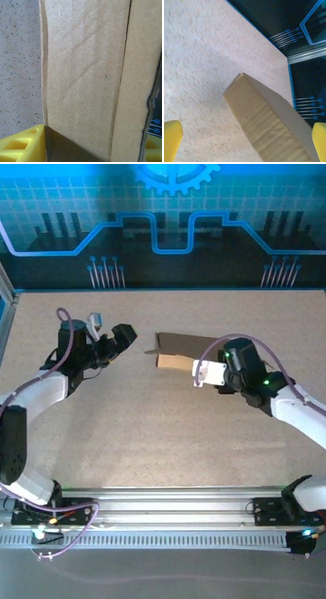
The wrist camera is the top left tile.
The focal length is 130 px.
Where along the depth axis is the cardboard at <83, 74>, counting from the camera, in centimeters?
Approximately 7 cm
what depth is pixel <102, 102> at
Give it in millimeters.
Approximately 67 mm
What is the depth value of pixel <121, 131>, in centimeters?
Approximately 6 cm
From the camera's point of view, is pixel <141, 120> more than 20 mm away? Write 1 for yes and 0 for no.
1
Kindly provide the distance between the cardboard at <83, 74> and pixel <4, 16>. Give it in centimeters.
Approximately 18 cm
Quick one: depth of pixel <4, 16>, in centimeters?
Approximately 18 cm
